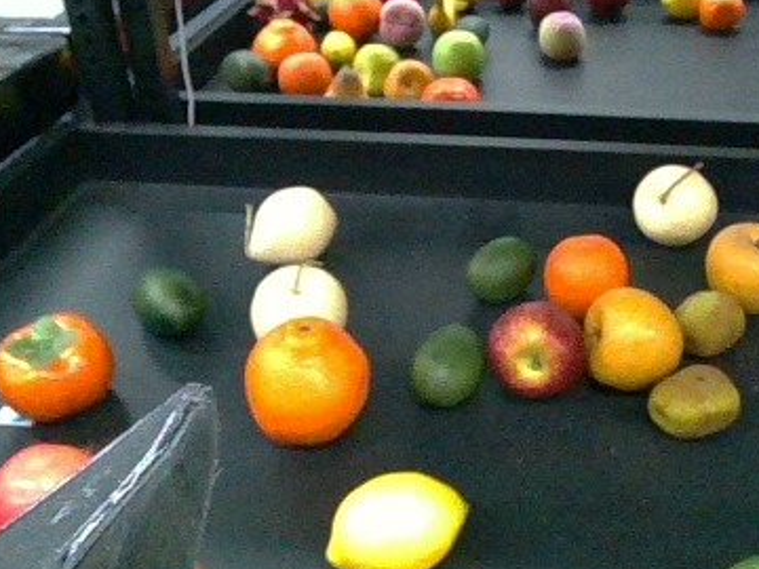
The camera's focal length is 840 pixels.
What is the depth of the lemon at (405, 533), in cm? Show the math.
True size ~ 7.7 cm
Edges: (342, 502), (446, 554)
Size in the image = sqrt((446 - 342)**2 + (554 - 502)**2) = 116 px
Distance from the camera = focal length * true size / size in the image = 840 * 7.7 / 116 = 55.8 cm
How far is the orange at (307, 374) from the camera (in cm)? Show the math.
True size ~ 9.9 cm
Edges: (307, 317), (307, 445)
Size in the image = 445 - 317 = 128 px
Distance from the camera = focal length * true size / size in the image = 840 * 9.9 / 128 = 65.0 cm
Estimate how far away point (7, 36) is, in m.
1.138
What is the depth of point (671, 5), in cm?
185.7
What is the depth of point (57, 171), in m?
1.021
